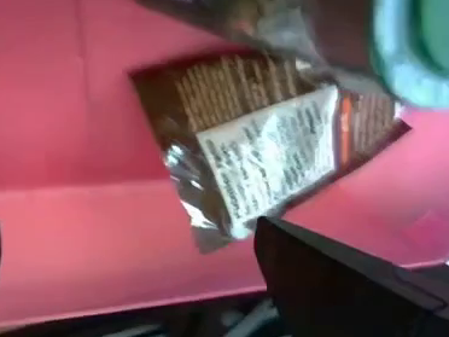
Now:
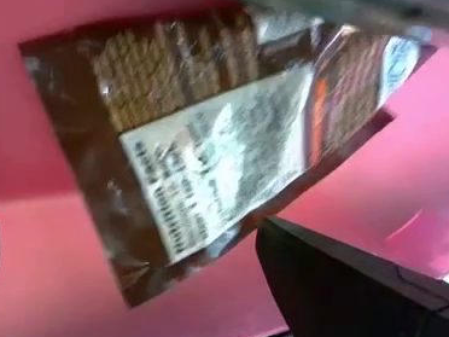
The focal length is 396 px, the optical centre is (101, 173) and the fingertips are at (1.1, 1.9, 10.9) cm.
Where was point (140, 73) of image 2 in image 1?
[210, 91]
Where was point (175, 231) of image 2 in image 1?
[235, 202]
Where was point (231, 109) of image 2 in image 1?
[276, 117]
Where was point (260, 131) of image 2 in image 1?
[298, 134]
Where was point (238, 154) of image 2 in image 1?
[282, 150]
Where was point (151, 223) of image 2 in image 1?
[218, 196]
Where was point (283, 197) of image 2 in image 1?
[319, 184]
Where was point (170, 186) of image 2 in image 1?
[231, 171]
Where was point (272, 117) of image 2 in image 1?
[307, 124]
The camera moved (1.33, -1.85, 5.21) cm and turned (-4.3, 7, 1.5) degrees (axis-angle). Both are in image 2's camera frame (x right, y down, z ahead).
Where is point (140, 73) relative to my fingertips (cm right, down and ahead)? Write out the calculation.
In image 1: (210, 91)
Lens distortion: small, but there's too little parallax to triangulate reliably
Estimated depth ≈ 11.3 cm
Right of the camera = (x - centre x) * depth / focal length = (140 - 101) * 11.3 / 396 = 1.1 cm
Down from the camera = (y - centre y) * depth / focal length = (73 - 173) * 11.3 / 396 = -2.9 cm
From the fingertips = (right, down, depth) - fingertips = (1.1, -2.9, 11.3) - (1.1, 1.9, 10.9) = (0.0, -4.8, 0.4) cm
Would closing now pinch that exact spot? no
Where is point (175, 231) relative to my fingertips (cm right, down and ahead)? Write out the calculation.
In image 1: (235, 202)
Lens distortion: small
With the camera's turn undone = (235, 202) rotated by (4.3, -7, -1.5) degrees = (183, 169)
Parallax in y = 169 - 231 = -62 px
Pixels from centre = 169 - 173 = -4 px
Depth = (focal length * move down - pixels from centre * move ahead) / parallax = (396 * (-1.85) - (-4) * 5.21) / (-62) = (-732.6 - (-20.84)) / (-62) = -711.76 / (-62) = 11.5 cm
Right of the camera = (x - centre x) * depth / focal length = (175 - 101) * 11.5 / 396 = 2.1 cm
Down from the camera = (y - centre y) * depth / focal length = (231 - 173) * 11.5 / 396 = 1.7 cm
From the fingertips = (right, down, depth) - fingertips = (2.1, 1.7, 11.5) - (1.1, 1.9, 10.9) = (1.0, -0.2, 0.6) cm
Would closing now pinch that exact spot? maybe
